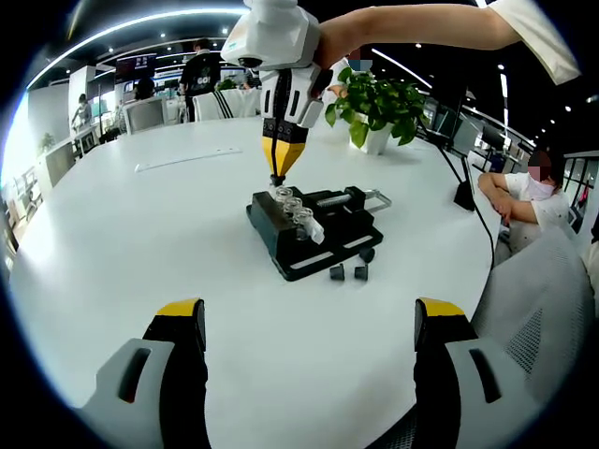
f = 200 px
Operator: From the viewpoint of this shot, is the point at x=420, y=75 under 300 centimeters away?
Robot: No.
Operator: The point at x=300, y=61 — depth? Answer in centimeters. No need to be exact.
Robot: I'd estimate 13 centimeters.
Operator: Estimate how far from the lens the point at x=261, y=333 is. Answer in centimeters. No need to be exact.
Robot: I'd say 15 centimeters.
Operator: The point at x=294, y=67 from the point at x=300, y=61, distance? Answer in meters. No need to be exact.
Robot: The distance is about 0.03 meters.
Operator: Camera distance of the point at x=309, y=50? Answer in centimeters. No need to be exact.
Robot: The point at x=309, y=50 sits about 13 centimeters away.
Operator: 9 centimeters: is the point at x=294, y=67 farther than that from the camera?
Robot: Yes.
